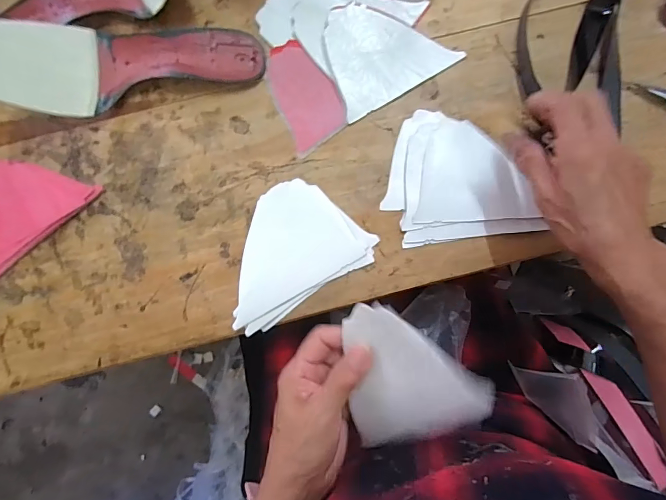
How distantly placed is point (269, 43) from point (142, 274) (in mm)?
263

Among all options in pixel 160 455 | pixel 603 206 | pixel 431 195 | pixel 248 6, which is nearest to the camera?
pixel 603 206

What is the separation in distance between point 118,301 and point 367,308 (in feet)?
0.812

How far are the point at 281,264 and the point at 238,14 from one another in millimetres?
267

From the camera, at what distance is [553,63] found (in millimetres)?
394

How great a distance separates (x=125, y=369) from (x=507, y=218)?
1.024 meters

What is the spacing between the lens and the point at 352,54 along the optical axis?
39.5cm

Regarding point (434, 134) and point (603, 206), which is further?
point (434, 134)

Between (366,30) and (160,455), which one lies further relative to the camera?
(160,455)

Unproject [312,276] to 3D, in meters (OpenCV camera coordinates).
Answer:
(-0.019, 0.025, 0.376)

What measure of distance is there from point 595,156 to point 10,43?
49.4cm

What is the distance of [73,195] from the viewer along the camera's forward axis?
0.397m

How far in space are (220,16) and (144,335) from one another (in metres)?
0.329

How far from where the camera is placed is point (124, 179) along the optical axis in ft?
1.326

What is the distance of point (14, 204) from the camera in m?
0.399

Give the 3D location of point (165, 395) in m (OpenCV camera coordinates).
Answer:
(-0.424, 0.369, 1.035)

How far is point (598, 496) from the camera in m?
0.196

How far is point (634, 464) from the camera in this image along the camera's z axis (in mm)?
496

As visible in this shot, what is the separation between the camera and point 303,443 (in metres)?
0.277

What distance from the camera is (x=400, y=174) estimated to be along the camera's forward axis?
38.5 cm

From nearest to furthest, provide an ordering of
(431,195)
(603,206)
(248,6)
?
(603,206) < (431,195) < (248,6)

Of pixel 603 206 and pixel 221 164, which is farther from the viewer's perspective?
pixel 221 164

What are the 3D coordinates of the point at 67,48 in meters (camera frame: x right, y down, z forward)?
(-0.255, -0.194, 0.397)
